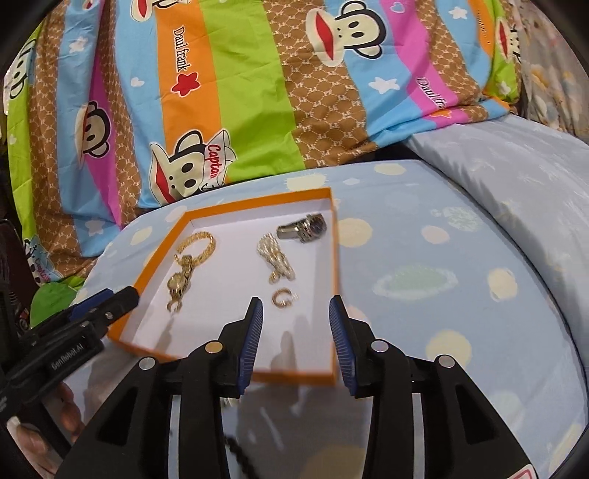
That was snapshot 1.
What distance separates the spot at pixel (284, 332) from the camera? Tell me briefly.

Somewhere near 166 mm.

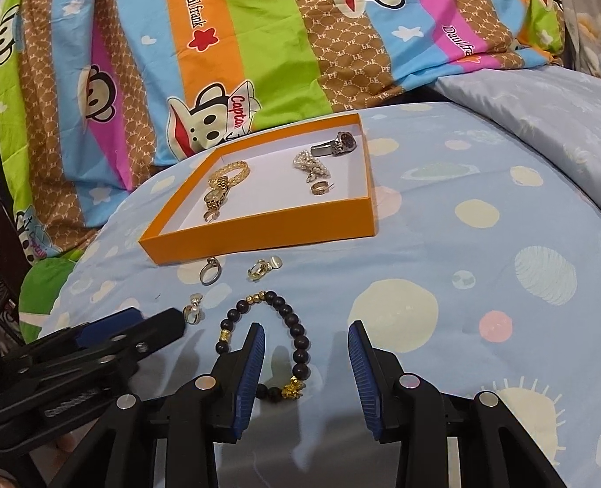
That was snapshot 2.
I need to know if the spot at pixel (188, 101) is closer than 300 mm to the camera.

nope

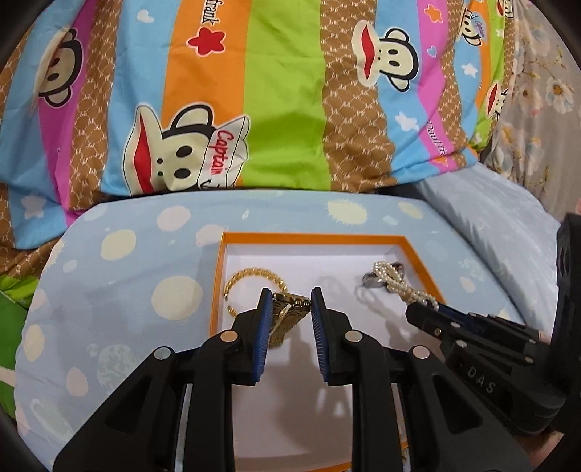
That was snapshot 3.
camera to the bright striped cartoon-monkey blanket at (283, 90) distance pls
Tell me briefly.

About 321 mm.

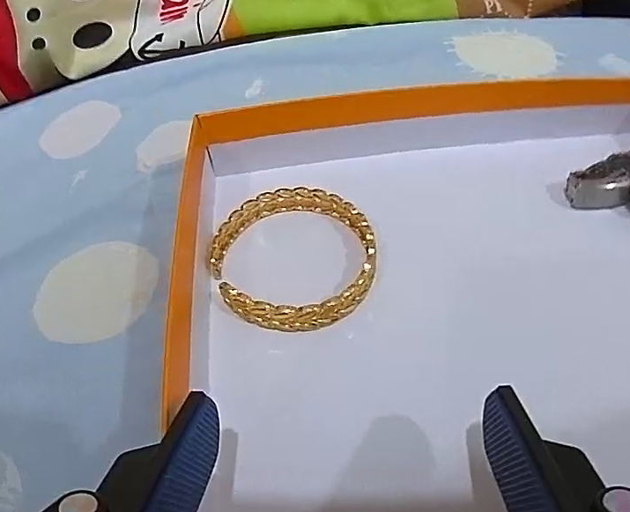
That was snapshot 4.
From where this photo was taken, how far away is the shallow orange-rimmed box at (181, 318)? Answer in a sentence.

It's 146 mm away.

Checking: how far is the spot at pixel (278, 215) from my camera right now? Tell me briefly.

About 203 mm.

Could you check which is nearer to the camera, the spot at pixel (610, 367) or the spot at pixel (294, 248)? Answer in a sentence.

The spot at pixel (610, 367) is nearer.

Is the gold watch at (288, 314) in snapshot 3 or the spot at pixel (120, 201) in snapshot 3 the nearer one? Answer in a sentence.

The nearer one is the gold watch at (288, 314) in snapshot 3.

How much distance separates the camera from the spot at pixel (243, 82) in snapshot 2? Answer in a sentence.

It's roughly 474 mm from the lens.

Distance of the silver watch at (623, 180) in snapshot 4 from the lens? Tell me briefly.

188 mm.

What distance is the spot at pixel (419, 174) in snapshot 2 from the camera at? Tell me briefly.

226 mm, roughly.

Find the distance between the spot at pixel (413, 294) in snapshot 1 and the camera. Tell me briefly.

Maybe 162 mm.

